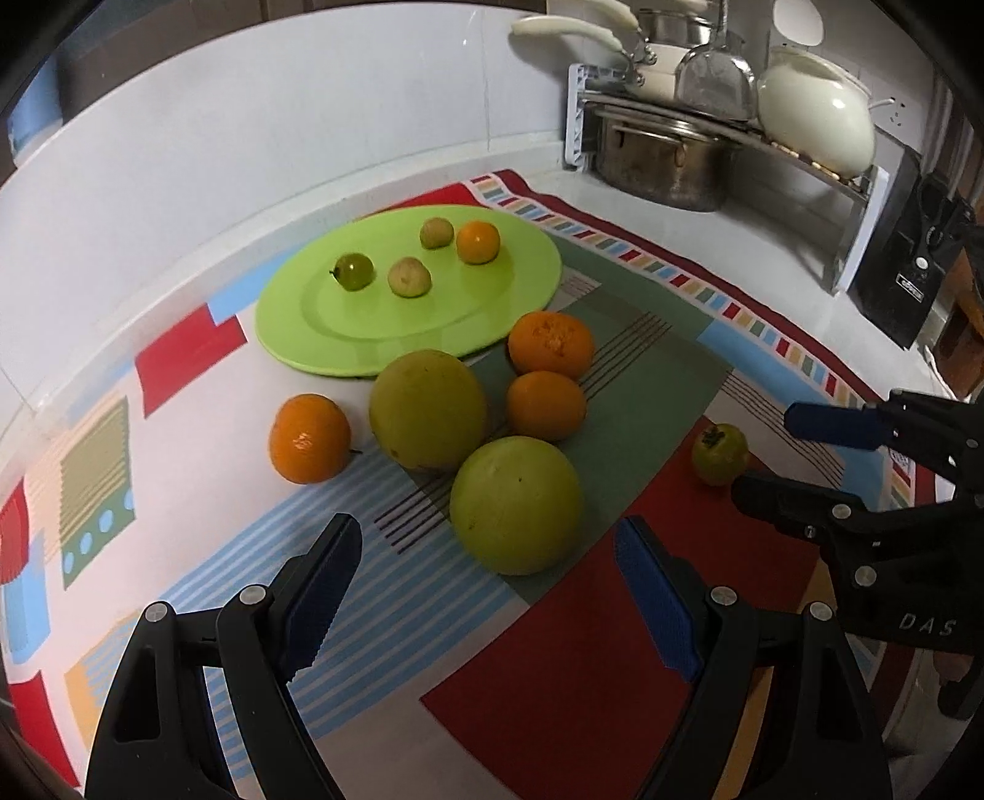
I'm curious how wide the green fruit located at (517, 504) is.
Answer:
4.4 cm.
Between the green fruit located at (517, 504) and the lime green plate, which is nearer the lens?
Answer:
The green fruit.
